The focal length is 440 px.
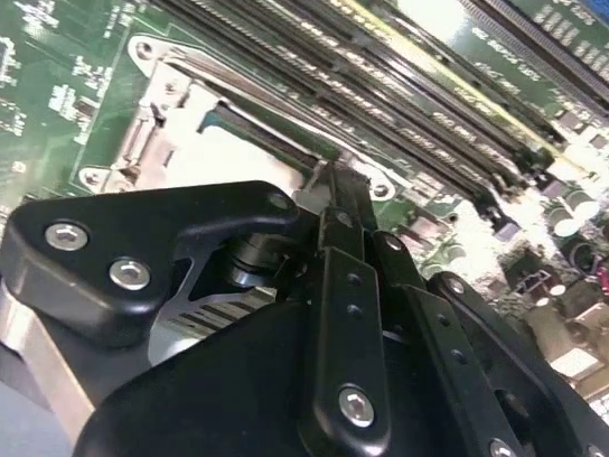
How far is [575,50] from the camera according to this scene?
13.5 centimetres

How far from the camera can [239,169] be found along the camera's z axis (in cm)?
15.7

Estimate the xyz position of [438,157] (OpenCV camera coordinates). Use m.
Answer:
(0.048, -0.026, 0.159)

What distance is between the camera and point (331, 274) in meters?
0.091

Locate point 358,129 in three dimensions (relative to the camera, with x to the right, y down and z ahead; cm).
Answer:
(1.9, -3.4, 15.2)

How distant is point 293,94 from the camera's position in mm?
146

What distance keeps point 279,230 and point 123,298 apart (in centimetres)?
4.7

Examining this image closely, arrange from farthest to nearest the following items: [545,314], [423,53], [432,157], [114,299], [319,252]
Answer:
[545,314] → [432,157] → [423,53] → [319,252] → [114,299]

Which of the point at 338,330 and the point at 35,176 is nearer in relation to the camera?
the point at 338,330

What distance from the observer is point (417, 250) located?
0.183 meters

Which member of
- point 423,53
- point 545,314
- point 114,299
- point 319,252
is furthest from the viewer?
point 545,314

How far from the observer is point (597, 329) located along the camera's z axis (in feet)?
0.613

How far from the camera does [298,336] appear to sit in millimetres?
80

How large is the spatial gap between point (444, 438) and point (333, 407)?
0.071ft

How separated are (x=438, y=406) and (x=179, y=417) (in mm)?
43

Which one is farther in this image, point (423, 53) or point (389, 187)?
point (389, 187)

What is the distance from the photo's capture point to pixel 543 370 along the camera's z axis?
0.321ft

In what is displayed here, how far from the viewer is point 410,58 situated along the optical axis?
0.137 meters

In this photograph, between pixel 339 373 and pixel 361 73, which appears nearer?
pixel 339 373

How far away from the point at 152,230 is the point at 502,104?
0.395ft

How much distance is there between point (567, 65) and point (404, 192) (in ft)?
0.218

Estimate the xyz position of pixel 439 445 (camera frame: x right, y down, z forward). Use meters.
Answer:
(0.022, 0.035, 0.071)

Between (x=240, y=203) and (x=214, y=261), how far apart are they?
15 mm
